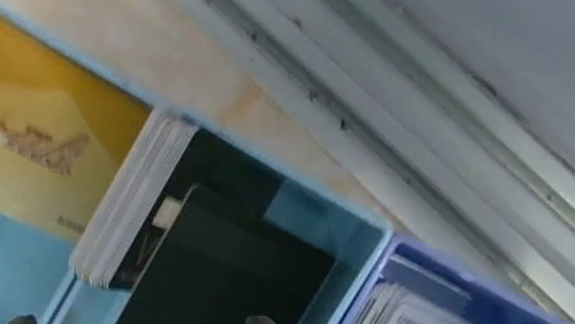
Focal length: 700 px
- Who's closer to the camera, the spot at (138, 281) or the spot at (16, 300)?
= spot at (138, 281)
- Tell me the distance from the viewpoint to the spot at (432, 166). Measure in m. Number only.
= 0.305
- Tell me the distance from the viewpoint to the spot at (475, 189). Measure in m. Number only.
= 0.325
- What's the depth to the spot at (199, 260)? Measure in m. Number only.
= 0.222
- Does the camera see the spot at (327, 252) from a shorter distance than the spot at (567, 200)? Answer yes or no.
= yes
- need distance the spot at (567, 200) to the spot at (16, 300)
Measure in m. Number only.
= 0.242
- Distance of the spot at (199, 260) relative to the spot at (432, 166)? Measure in m. Number only.
= 0.123
